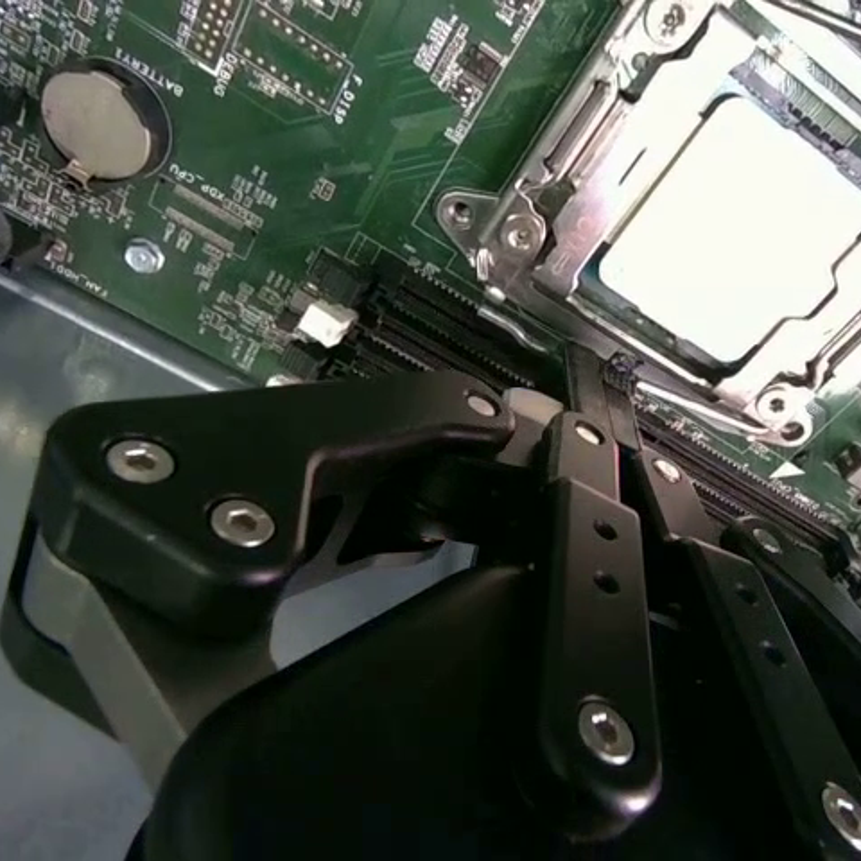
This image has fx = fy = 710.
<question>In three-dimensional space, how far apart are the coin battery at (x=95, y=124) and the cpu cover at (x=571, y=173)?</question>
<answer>9.0cm.</answer>
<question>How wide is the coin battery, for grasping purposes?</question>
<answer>2.3cm.</answer>
